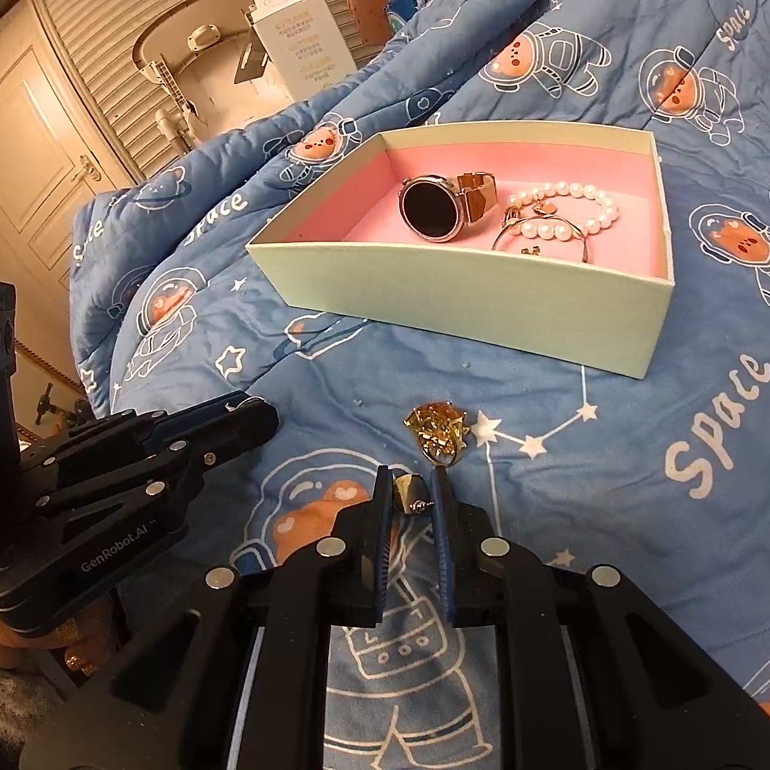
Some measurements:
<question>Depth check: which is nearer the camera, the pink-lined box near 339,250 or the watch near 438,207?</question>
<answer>The pink-lined box.</answer>
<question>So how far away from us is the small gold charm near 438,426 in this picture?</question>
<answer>13 centimeters.</answer>
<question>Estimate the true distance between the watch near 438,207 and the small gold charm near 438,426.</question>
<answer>13 centimeters.</answer>
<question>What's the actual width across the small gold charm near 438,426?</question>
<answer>2 centimeters.</answer>
